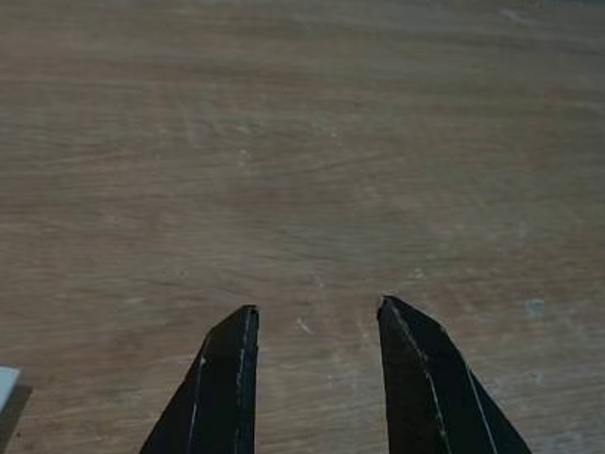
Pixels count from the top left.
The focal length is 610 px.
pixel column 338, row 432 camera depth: 158 mm
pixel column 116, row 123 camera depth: 263 mm
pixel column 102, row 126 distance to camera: 258 mm
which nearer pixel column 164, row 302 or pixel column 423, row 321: pixel column 423, row 321
